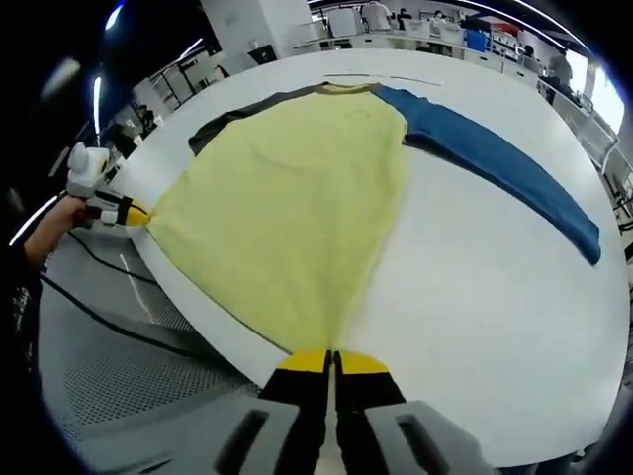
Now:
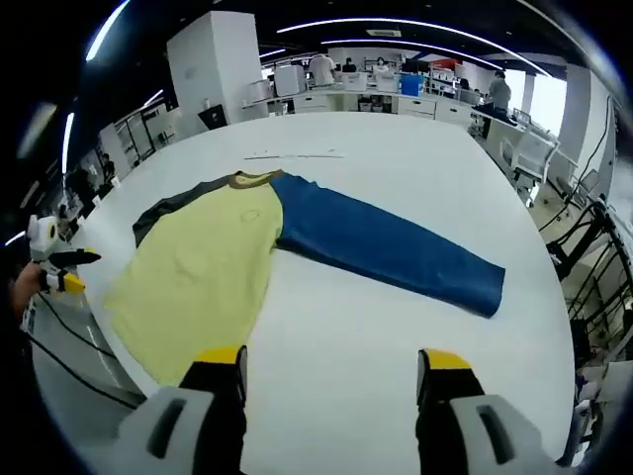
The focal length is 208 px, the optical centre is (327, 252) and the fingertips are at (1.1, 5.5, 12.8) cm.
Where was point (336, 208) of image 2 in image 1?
[459, 122]
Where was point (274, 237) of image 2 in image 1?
[401, 133]
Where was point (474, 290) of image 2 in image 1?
[585, 236]
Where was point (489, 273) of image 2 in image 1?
[590, 226]
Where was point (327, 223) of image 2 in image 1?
[454, 132]
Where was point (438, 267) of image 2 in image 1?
[558, 205]
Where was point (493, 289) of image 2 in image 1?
[595, 242]
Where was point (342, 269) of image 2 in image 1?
[480, 176]
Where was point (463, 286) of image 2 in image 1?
[578, 229]
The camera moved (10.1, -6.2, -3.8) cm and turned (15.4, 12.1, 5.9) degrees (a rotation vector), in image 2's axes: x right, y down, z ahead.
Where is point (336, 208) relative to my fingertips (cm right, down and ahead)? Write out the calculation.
In image 1: (459, 122)
Lens distortion: too large to triangulate
Depth ≈ 32.0 cm
Right of the camera = (x - centre x) · depth / focal length = (336 - 327) · 32.0 / 208 = 1.4 cm
Down from the camera = (y - centre y) · depth / focal length = (208 - 252) · 32.0 / 208 = -6.8 cm
From the fingertips = (right, down, depth) - fingertips = (1.4, -6.8, 32.0) - (1.1, 5.5, 12.8) = (0.3, -12.3, 19.2) cm
Between the fingers? no
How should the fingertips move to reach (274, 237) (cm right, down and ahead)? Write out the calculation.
In image 1: (401, 133)
Lens distortion: too large to triangulate
Depth ≈ 27.8 cm
Right of the camera ≈ -7.3 cm
Down from the camera ≈ -2.0 cm
From the fingertips = (right, down, depth) - fingertips = (-7.3, -2.0, 27.8) - (1.1, 5.5, 12.8) = (-8.4, -7.5, 15.0) cm
Between the fingers? no
